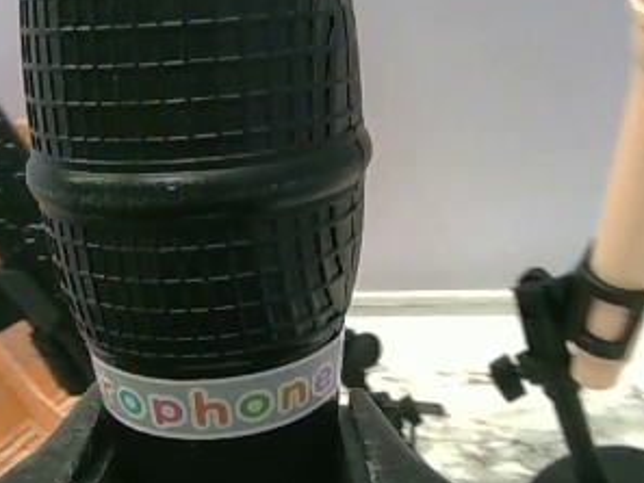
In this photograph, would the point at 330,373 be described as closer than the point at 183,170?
No

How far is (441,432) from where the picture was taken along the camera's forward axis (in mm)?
647

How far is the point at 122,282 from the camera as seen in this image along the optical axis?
0.100 m

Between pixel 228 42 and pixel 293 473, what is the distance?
57 mm

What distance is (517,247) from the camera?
742mm

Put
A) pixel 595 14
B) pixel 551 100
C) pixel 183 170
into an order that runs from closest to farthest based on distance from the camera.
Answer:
pixel 183 170 → pixel 595 14 → pixel 551 100

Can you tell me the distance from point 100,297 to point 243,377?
0.80 inches

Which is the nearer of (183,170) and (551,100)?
(183,170)

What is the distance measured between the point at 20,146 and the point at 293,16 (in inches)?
10.81

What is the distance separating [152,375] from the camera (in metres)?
0.106

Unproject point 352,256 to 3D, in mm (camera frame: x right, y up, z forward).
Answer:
(4, -2, 111)

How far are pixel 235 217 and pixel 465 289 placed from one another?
717mm

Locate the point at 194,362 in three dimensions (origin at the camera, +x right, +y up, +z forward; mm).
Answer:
(-16, -15, 104)

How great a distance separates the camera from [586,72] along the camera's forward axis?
0.617 meters

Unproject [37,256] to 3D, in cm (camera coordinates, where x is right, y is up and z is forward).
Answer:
(-12.1, -0.6, 35.5)

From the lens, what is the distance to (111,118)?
9.3 cm

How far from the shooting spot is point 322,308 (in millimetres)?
108

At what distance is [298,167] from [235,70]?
0.013 meters

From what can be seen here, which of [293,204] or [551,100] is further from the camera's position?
[551,100]

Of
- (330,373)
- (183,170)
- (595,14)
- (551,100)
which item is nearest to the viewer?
(183,170)

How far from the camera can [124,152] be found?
94 millimetres

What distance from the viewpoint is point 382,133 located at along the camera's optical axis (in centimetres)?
73.2

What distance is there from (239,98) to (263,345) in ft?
0.100
